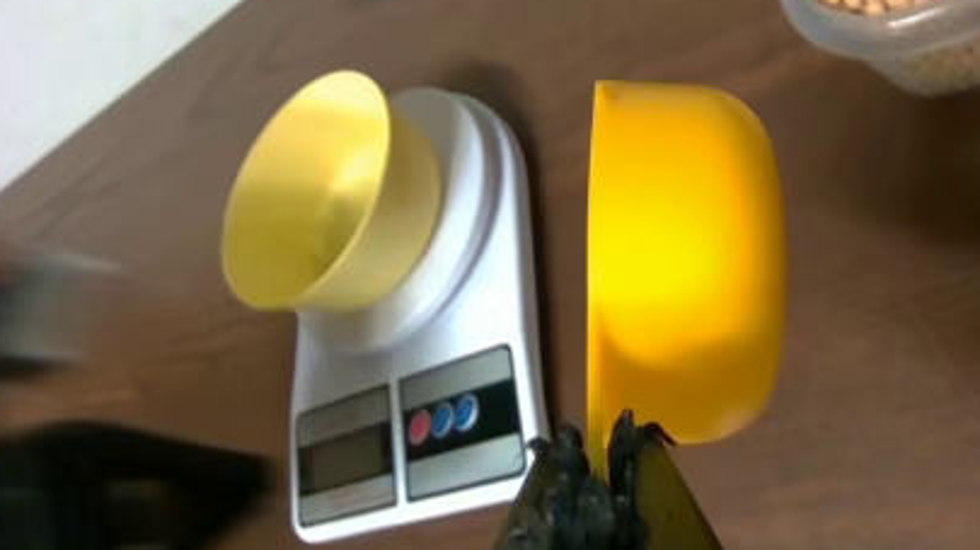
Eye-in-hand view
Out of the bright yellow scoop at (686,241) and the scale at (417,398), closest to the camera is the bright yellow scoop.
